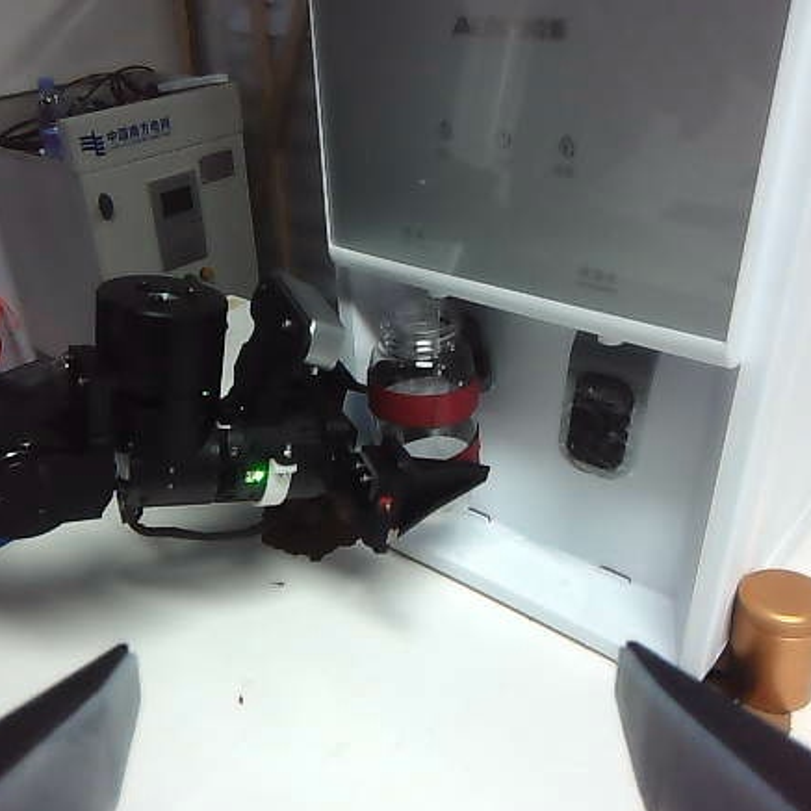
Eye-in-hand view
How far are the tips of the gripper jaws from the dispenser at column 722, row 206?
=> 30.8 cm
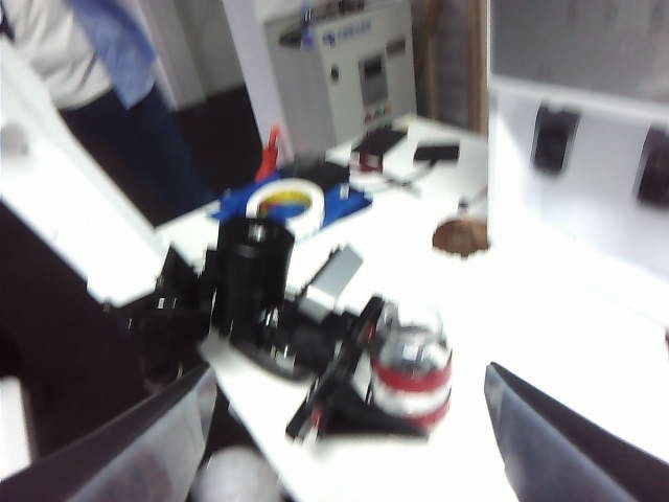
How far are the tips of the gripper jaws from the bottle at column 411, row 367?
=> 26.9 cm
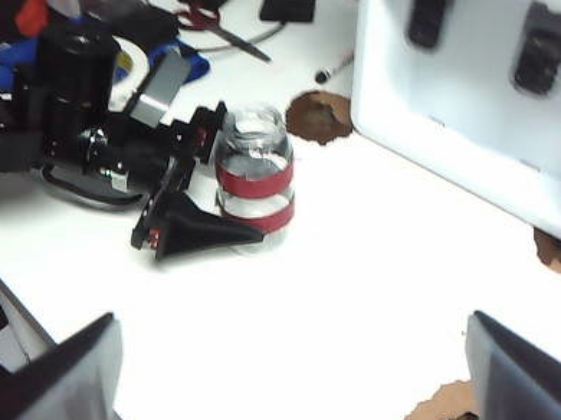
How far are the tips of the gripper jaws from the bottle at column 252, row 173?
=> 41.2 cm
